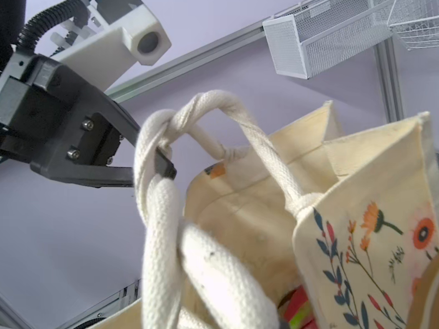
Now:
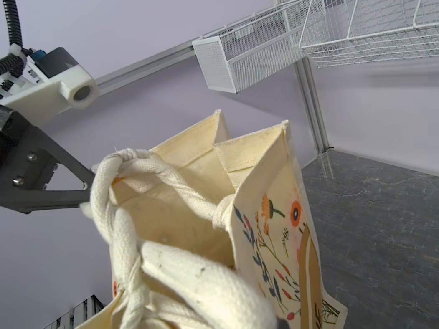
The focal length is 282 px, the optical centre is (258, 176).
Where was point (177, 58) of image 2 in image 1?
[246, 40]
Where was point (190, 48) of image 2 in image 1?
[260, 29]
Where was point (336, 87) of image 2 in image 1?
[425, 72]
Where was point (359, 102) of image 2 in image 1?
out of view
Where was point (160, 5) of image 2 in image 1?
out of view
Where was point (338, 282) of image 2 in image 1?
hidden
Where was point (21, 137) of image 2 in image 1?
moved
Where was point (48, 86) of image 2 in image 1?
moved
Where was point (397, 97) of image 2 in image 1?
out of view
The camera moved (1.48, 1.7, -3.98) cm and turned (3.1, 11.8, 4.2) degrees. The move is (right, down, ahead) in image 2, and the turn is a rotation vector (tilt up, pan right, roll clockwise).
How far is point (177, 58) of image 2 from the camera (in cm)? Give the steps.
In image 1: (246, 40)
Lens distortion: small, but non-square pixels can throw off triangulation
Estimated depth: about 61.2 cm
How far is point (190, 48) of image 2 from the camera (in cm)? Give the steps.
In image 1: (260, 29)
Lens distortion: small, but non-square pixels can throw off triangulation
Estimated depth: about 62.3 cm
